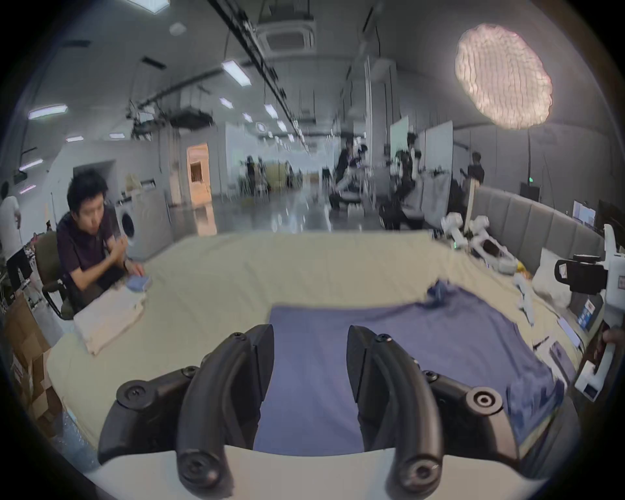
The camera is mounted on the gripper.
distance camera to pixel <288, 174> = 6.3 metres.
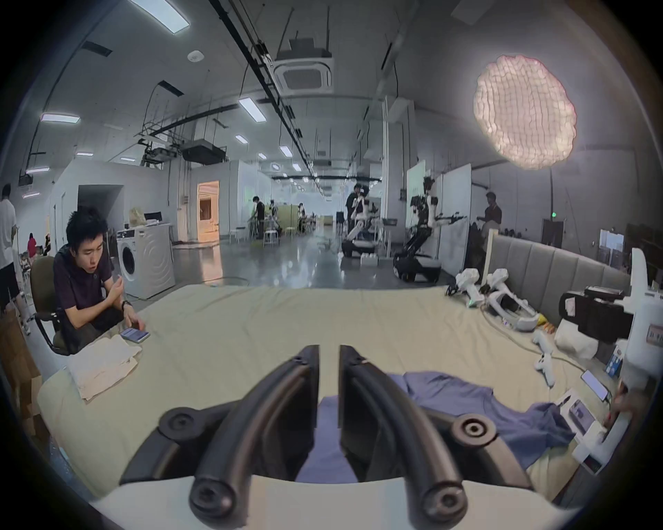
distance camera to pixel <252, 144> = 6.1 metres.
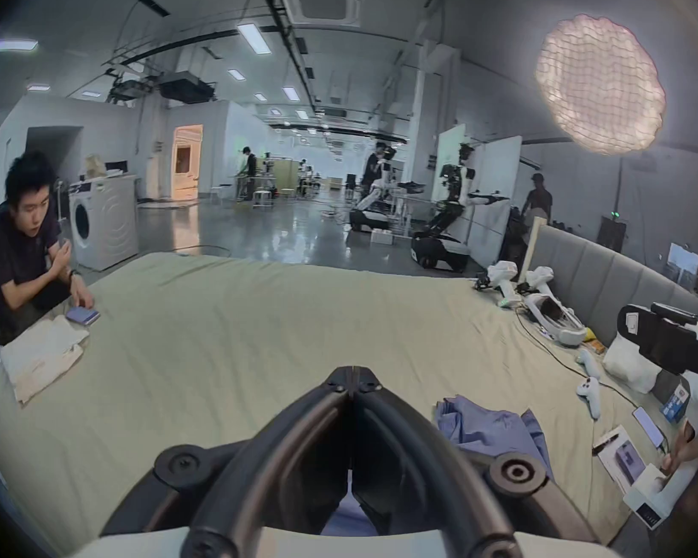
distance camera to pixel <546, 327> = 0.7 metres.
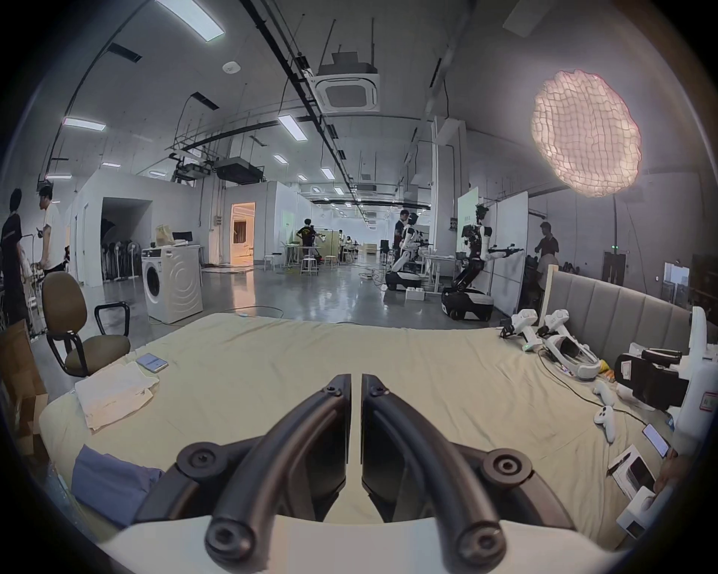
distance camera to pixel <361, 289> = 4.2 metres.
